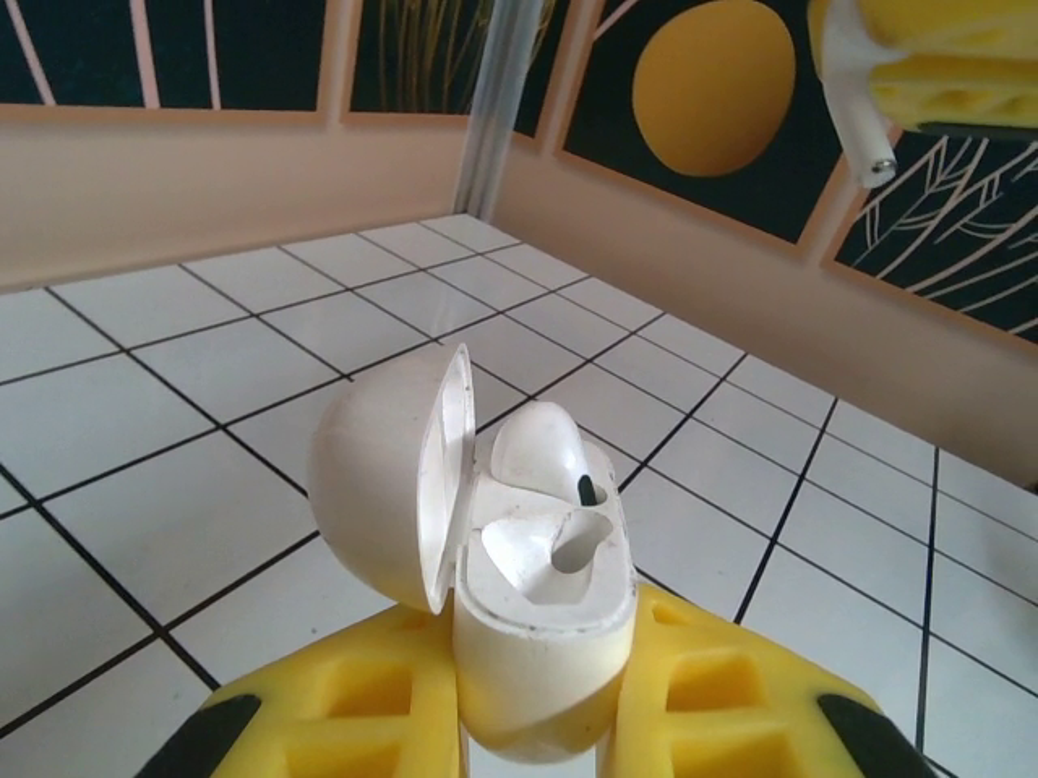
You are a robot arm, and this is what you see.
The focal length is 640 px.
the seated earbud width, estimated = 0.5 in
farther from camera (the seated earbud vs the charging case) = the seated earbud
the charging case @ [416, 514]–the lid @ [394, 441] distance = 0.3 in
